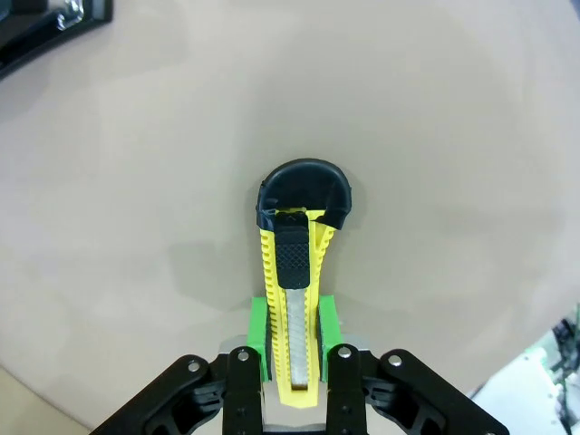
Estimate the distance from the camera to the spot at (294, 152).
about 0.123 m
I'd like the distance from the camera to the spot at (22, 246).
about 0.135 m
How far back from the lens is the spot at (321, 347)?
about 0.122 m
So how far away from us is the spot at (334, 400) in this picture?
about 0.081 m
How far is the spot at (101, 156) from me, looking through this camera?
about 0.120 m
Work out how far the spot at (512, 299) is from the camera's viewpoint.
about 0.162 m
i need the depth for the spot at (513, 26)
about 0.100 m
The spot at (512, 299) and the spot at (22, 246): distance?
about 0.282 m
